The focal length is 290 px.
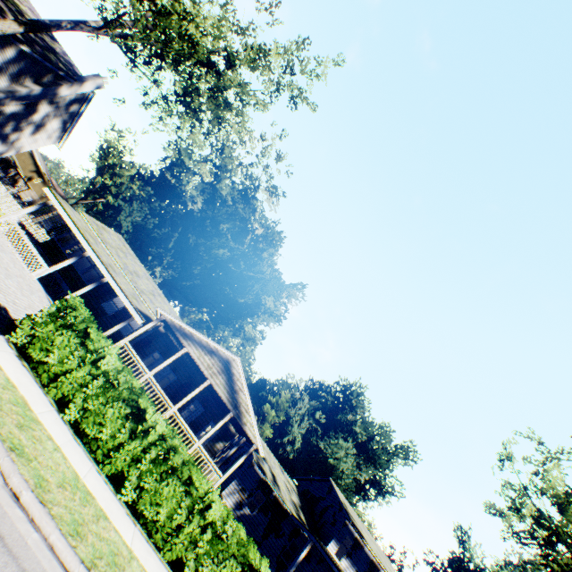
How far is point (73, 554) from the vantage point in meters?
4.23

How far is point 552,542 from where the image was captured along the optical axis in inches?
709

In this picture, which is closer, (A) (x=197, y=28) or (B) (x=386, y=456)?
(A) (x=197, y=28)

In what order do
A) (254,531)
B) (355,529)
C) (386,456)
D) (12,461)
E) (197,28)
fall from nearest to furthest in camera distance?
(12,461) → (197,28) → (254,531) → (355,529) → (386,456)

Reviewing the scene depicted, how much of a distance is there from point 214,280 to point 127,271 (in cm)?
3298

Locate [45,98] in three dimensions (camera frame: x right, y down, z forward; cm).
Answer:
(-1994, -1550, 2367)

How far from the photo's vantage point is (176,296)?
57.4 metres

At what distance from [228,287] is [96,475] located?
45225mm

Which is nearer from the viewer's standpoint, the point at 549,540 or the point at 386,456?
the point at 549,540

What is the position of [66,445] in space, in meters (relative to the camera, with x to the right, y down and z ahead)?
(-4.88, 3.55, 6.36)

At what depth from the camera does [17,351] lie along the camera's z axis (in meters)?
7.29

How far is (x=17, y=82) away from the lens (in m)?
22.1

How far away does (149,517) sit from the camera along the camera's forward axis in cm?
713

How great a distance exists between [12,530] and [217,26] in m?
22.3

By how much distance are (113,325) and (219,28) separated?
2063 cm

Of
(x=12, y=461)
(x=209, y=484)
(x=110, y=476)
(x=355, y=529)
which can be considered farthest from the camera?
(x=355, y=529)

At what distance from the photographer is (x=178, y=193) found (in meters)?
48.7

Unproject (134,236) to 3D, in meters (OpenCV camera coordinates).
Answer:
(-24.73, -8.10, 46.69)

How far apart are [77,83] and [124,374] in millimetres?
28648

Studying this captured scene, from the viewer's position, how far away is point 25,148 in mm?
26922

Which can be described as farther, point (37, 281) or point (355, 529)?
point (355, 529)

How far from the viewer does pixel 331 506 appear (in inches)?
1129

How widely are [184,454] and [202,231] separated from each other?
48.6 m
